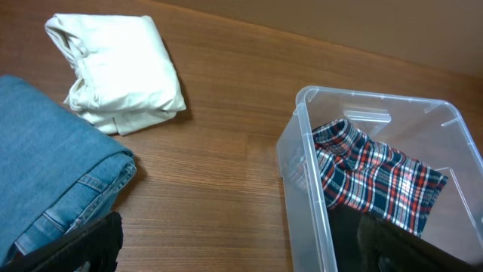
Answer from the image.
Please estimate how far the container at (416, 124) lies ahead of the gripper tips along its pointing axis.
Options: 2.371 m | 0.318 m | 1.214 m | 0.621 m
0.318 m
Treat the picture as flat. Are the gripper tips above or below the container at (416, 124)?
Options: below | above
below
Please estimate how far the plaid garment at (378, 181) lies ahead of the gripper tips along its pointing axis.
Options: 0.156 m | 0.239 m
0.239 m
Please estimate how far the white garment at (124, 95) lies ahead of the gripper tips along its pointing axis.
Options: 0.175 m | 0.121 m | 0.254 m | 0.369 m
0.254 m
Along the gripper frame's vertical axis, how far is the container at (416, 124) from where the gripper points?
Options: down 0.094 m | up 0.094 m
down 0.094 m
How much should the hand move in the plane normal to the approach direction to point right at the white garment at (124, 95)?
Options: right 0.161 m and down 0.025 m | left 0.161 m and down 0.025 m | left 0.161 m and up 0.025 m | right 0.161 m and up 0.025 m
left 0.161 m and down 0.025 m
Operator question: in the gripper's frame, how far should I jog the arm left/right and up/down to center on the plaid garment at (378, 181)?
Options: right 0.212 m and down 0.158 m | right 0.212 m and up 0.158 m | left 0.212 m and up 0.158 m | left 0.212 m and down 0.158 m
right 0.212 m and down 0.158 m
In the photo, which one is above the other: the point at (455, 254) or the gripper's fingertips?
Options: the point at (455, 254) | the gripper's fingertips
the gripper's fingertips
